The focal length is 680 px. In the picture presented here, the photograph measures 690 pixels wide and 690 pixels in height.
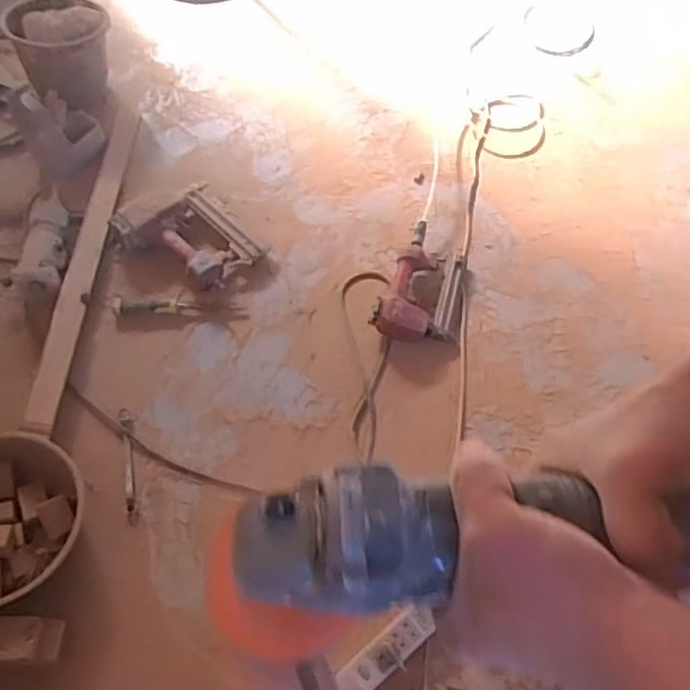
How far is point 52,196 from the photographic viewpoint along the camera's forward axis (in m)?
1.403

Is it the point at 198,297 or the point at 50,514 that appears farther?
the point at 198,297

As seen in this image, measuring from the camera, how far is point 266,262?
1402 millimetres

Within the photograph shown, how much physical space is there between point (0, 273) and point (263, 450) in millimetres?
666

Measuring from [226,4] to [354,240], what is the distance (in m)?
0.886

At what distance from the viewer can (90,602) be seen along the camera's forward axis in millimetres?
1048

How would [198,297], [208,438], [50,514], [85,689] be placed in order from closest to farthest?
[85,689]
[50,514]
[208,438]
[198,297]

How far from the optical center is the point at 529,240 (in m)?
1.509

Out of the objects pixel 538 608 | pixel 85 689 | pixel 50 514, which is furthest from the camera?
pixel 50 514

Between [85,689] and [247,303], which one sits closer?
[85,689]

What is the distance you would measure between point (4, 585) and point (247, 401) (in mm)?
483

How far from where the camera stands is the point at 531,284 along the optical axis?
1442 mm

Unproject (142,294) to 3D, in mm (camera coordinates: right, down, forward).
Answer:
(-408, -102, 1361)

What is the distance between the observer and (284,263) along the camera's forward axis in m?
1.413

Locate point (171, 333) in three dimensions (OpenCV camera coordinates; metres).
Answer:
(-0.336, -0.022, 1.314)

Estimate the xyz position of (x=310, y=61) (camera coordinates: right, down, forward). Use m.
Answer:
(-0.098, -0.807, 1.915)

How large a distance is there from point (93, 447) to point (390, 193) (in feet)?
2.751

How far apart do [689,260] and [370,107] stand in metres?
0.827

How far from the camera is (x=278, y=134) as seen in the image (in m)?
1.622

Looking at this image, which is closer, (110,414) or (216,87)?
(110,414)

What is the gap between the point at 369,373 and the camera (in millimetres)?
1306

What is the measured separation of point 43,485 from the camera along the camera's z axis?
1126 mm

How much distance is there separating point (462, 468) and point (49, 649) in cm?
90.4
